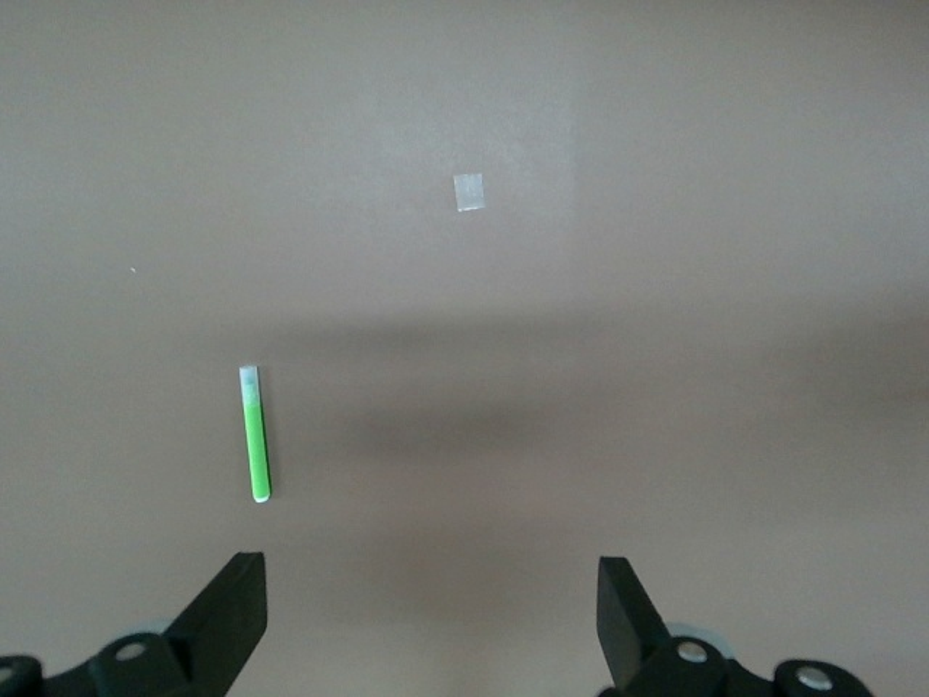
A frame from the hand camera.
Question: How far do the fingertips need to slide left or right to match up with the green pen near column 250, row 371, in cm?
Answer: Best guess: 19.2 centimetres left.

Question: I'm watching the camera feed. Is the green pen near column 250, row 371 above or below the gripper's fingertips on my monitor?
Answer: In the photo, the green pen near column 250, row 371 is above the gripper's fingertips.

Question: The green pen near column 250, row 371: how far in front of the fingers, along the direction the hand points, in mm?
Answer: That'd be 356 millimetres.

